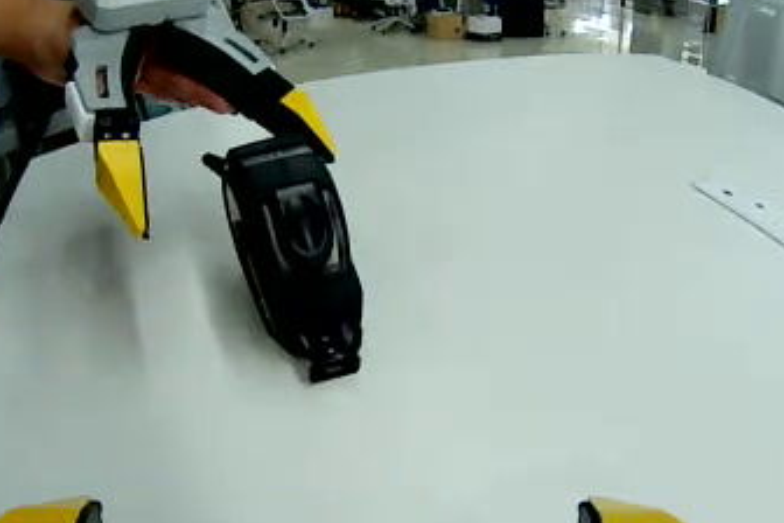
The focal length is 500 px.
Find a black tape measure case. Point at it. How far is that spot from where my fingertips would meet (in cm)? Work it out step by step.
Where the fingertips would meet: pixel (339, 500), depth ≈ 12.5 cm
Black tape measure case: pixel (285, 213), depth ≈ 20.2 cm
Ahead = object depth - fingertip depth = 20.2 - 12.5 = 7.7 cm
Right of the fingertips ≈ -2.0 cm
Down from the fingertips ≈ -8.6 cm
Distance = √(ahead² + right² + down²) = √(7.7² + (-2.0)² + (-8.6)²) = 11.7 cm
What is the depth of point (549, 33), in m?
4.037
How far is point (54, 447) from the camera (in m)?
0.192
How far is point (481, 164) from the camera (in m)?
0.382
